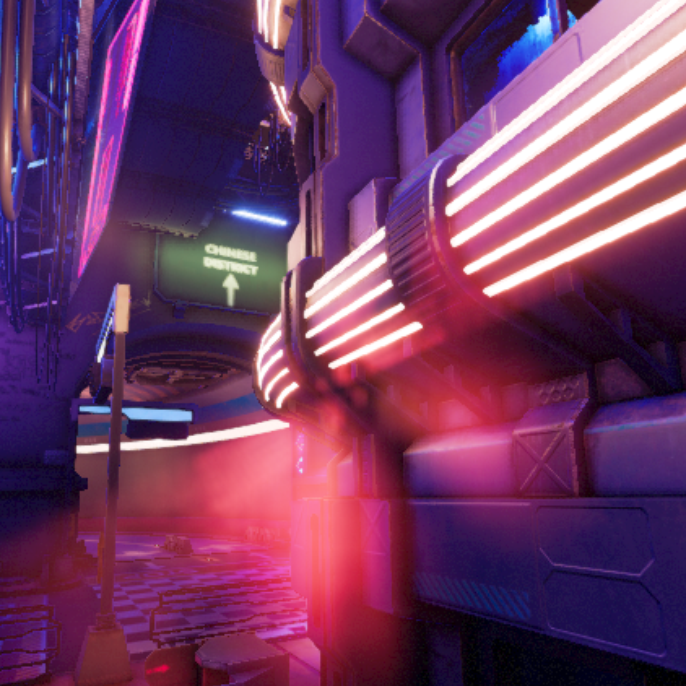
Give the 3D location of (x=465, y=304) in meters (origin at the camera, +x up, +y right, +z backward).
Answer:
(0.18, 0.61, -2.61)

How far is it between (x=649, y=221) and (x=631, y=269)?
0.31m

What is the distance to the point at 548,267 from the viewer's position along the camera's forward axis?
2317 mm

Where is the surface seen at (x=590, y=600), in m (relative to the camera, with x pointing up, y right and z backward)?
(-1.17, 1.12, -2.26)

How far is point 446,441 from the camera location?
3.78 meters

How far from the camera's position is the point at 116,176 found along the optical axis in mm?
19287

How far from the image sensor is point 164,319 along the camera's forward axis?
26636mm

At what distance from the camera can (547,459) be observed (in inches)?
110

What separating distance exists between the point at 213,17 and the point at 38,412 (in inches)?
685

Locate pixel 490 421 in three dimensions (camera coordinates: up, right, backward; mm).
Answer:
(-543, 983, -3454)

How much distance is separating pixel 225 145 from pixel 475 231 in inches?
760

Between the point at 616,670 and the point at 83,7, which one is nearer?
the point at 616,670

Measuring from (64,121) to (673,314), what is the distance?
38.9ft

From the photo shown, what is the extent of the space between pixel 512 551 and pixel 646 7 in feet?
8.63

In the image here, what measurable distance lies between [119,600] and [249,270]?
1795cm

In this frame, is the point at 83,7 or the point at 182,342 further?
the point at 182,342

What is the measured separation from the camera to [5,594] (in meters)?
17.1

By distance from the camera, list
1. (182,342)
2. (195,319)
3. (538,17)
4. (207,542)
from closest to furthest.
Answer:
1. (538,17)
2. (195,319)
3. (182,342)
4. (207,542)

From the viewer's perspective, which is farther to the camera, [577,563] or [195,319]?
[195,319]

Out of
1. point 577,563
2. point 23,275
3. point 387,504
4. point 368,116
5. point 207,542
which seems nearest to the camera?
point 577,563

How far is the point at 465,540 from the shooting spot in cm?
299

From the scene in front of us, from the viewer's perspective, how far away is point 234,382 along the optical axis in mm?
36747

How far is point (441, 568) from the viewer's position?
10.3 feet
